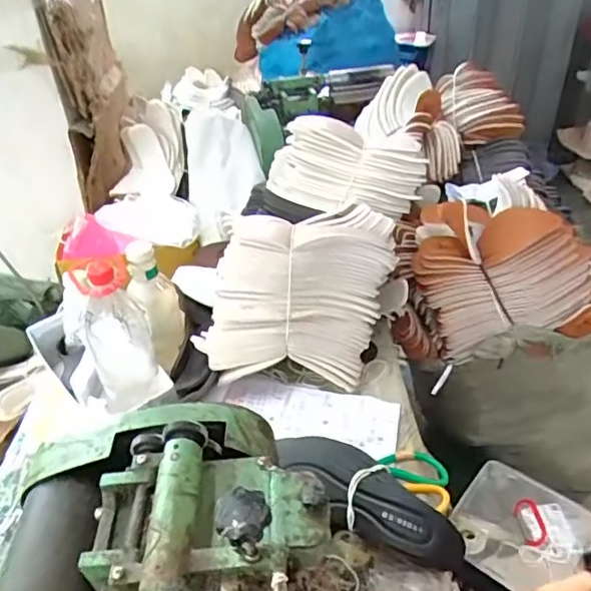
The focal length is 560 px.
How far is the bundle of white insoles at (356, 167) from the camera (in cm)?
102.4
